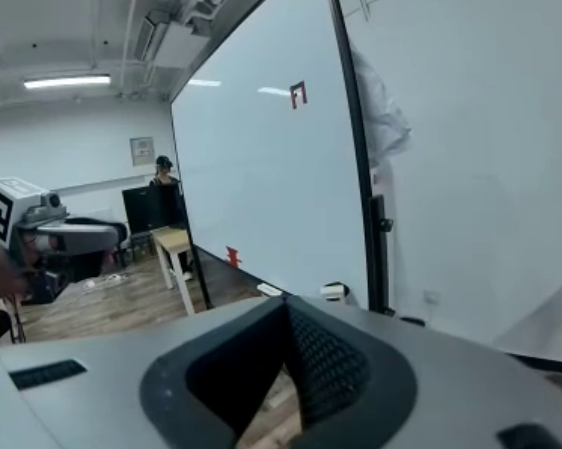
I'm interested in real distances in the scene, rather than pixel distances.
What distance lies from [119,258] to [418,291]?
14.443 ft

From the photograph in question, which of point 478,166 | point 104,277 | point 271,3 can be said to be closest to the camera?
point 271,3

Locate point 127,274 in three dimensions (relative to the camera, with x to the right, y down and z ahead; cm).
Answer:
(-233.5, 83.1, 311.7)

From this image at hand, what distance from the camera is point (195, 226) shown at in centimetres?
129.7

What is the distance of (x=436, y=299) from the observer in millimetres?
1199

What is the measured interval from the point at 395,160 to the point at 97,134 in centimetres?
499.3

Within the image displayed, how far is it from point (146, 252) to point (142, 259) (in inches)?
20.20

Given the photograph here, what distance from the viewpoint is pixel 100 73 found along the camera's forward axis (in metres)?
2.680

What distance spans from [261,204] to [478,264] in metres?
1.165

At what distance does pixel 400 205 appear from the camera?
1227 mm

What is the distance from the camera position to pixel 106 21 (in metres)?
1.829

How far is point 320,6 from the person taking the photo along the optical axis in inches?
13.85

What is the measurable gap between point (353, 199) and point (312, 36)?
1.225 ft

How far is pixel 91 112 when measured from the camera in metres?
3.303

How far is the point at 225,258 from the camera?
1.067 meters

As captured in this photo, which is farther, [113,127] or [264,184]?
[113,127]

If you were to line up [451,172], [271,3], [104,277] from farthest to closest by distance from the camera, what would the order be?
1. [104,277]
2. [451,172]
3. [271,3]

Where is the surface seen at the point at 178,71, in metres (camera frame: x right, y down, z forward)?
(-1.911, -2.750, 3.374)

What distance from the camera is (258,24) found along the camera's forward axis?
49.8 centimetres

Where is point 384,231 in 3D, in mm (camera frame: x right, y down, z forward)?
(199, 16, 416)

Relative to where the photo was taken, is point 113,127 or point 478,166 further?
point 113,127

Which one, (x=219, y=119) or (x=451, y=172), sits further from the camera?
(x=451, y=172)

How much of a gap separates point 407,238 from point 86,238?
141.5 cm
